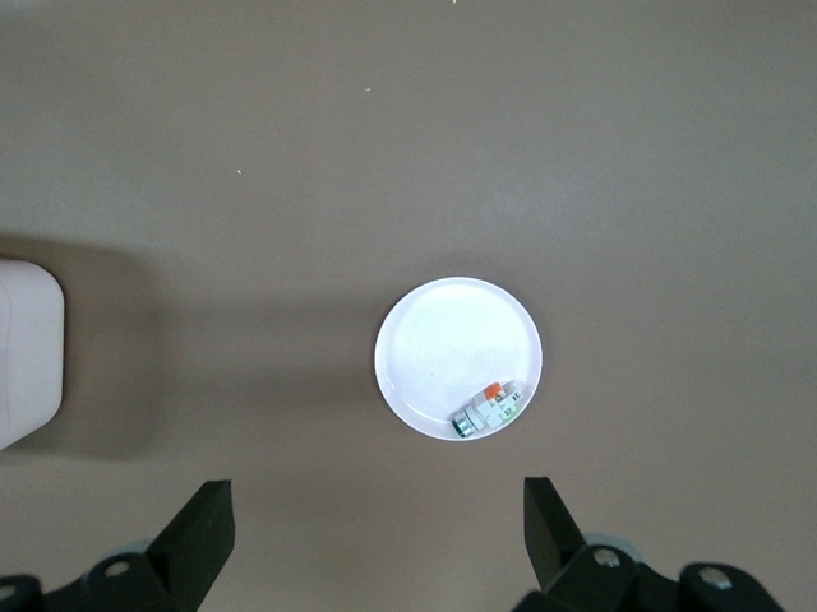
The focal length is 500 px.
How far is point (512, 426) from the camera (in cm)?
56.8
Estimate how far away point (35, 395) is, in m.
0.519
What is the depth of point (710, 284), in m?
0.542
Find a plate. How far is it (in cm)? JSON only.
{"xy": [457, 337], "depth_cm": 55.4}
